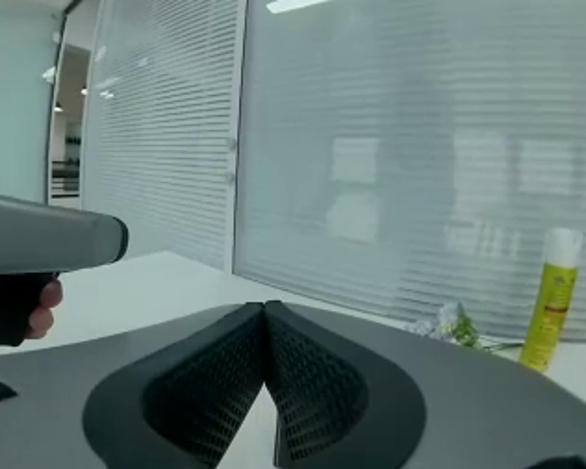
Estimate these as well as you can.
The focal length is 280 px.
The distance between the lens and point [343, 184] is 631 mm.
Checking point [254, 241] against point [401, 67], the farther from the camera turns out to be point [254, 241].
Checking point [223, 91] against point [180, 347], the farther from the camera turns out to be point [223, 91].
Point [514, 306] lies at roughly 513 mm from the camera.
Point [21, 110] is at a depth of 1376 mm.
